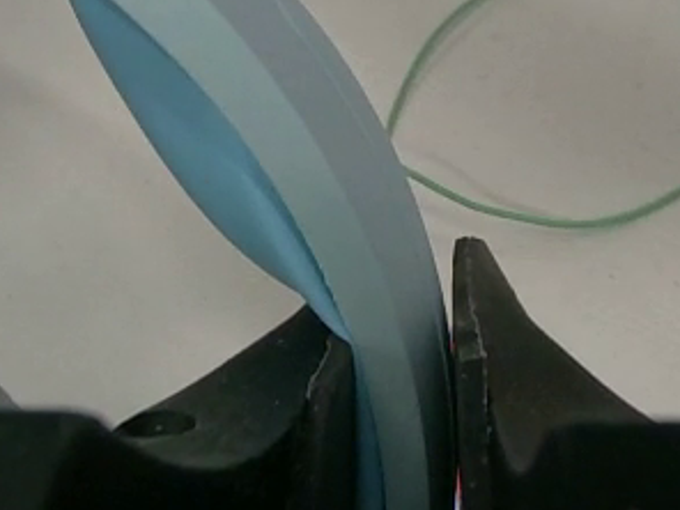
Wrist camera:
**Let me know the depth of point column 476, row 70. Measure in millimetres.**
Around 439 millimeters

**Quick one: depth of point column 676, row 79 in millimetres?**
Around 393 millimeters

**hey which is further back, point column 221, row 12 or point column 603, row 483**
Point column 221, row 12

**Checking: how far is point column 320, row 51 from my camera right now in millimetres?**
Around 100 millimeters

**Compute the depth of point column 570, row 297 in camera coordinates. Measure in millimetres.**
Around 395 millimeters

**Tell me how far into the scene point column 327, row 428 sits, measured from the camera. Measure in millimetres.**
Around 85 millimeters

